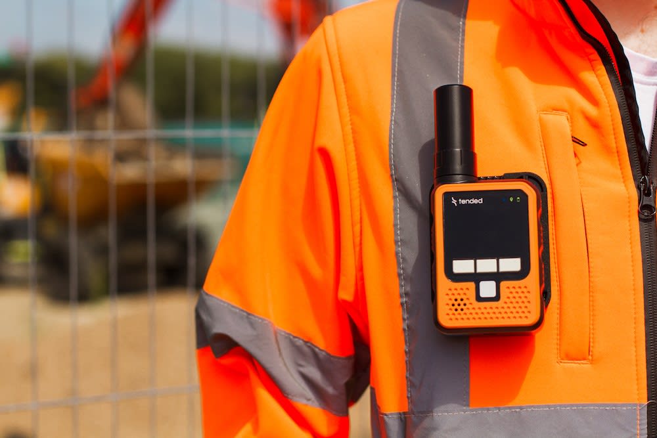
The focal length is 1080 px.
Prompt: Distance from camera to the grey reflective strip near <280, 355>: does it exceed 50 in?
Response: No.

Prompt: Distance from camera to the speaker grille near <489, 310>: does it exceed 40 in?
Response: No.

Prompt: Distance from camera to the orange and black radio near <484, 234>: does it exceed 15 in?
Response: Yes.

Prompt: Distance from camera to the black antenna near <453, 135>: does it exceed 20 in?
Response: Yes.

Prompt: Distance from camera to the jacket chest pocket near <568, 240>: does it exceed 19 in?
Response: Yes.

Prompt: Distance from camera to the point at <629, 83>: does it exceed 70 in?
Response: No.

